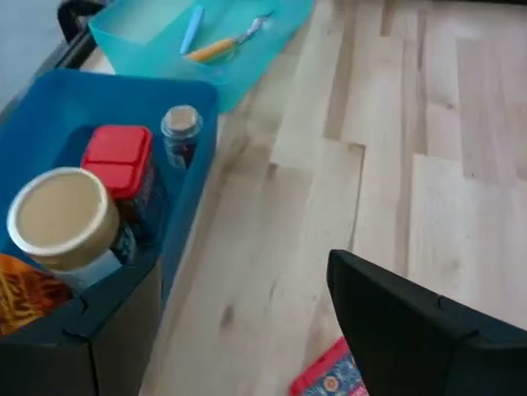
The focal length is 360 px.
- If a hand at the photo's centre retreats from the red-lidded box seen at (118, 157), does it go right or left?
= right
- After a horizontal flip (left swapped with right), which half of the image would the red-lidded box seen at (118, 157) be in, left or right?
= right
